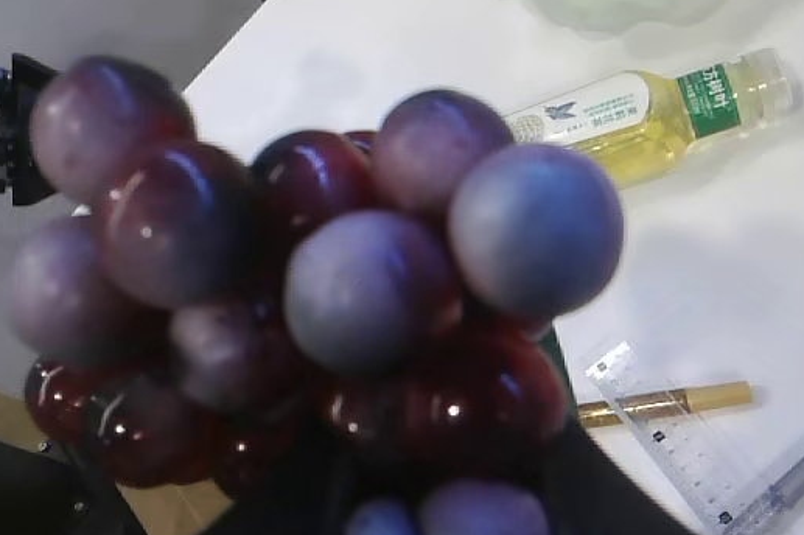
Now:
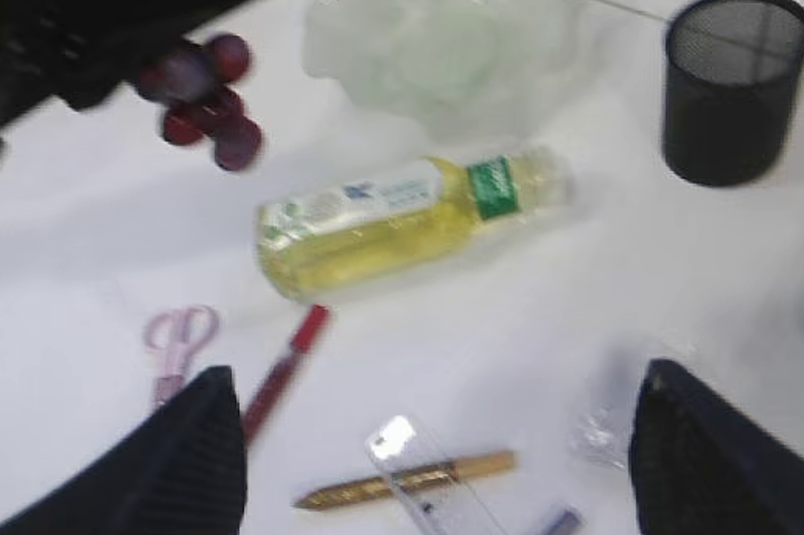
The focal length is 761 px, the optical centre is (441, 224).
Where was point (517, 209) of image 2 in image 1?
[736, 121]
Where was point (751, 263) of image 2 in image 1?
out of view
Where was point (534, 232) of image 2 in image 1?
[757, 146]
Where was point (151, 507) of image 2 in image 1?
on the gripper
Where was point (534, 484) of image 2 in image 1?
[775, 416]
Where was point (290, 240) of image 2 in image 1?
hidden
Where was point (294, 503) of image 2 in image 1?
hidden
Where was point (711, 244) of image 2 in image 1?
out of view
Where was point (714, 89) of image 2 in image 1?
out of view
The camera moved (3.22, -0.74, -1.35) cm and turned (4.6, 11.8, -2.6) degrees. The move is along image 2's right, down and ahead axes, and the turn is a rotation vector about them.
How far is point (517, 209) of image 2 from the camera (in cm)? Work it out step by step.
In image 1: (736, 121)
Lens distortion: small
With the camera's turn undone = (736, 121) rotated by (-4.6, -11.8, 2.6) degrees = (568, 196)
Parallax in x = 568 − 517 = 51 px
Pixels from centre = 568 − 441 = 127 px
Depth = (focal length × move right − pixels from centre × move ahead) / parallax = (761 × 3.22 − 127 × (-1.35)) / 51 = (2450.42 − (-171.45)) / 51 = 2621.87 / 51 = 51.4 cm
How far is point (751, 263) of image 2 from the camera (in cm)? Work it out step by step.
In image 1: out of view, so can't triangulate
Estimated depth ≈ 47.9 cm
